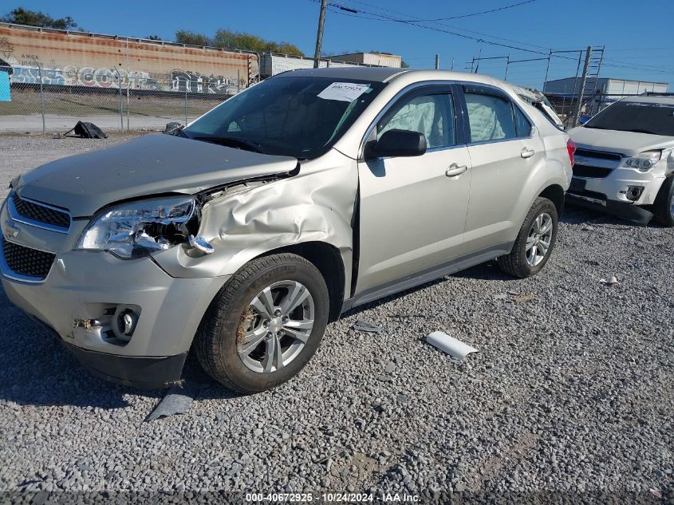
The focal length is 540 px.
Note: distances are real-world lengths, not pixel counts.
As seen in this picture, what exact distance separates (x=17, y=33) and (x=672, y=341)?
43771mm

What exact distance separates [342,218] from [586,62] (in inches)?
672

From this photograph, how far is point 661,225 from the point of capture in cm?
782

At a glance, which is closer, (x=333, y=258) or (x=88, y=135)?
(x=333, y=258)

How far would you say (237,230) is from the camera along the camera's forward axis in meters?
2.73

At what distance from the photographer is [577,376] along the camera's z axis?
350 centimetres

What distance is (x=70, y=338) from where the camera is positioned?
266 cm

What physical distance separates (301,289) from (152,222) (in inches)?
35.9

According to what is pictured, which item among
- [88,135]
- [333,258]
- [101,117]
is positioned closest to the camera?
[333,258]

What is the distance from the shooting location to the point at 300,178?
9.96ft

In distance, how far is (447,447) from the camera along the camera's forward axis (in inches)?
108

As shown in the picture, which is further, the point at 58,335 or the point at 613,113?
the point at 613,113

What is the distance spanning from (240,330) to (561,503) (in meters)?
1.75

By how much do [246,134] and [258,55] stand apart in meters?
47.1

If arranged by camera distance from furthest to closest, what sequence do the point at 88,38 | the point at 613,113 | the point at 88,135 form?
the point at 88,38 → the point at 88,135 → the point at 613,113

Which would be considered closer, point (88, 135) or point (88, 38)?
point (88, 135)

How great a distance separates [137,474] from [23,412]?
87 cm

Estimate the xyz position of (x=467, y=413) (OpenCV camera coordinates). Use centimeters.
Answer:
(74, 91, 304)

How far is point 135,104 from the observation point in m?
35.8

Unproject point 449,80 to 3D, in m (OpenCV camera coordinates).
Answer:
(0.87, -1.33, 4.15)

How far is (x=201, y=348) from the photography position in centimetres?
281

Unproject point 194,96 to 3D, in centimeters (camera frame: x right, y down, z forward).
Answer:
(-1012, -1108, 3806)

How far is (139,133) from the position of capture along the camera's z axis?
1814 cm
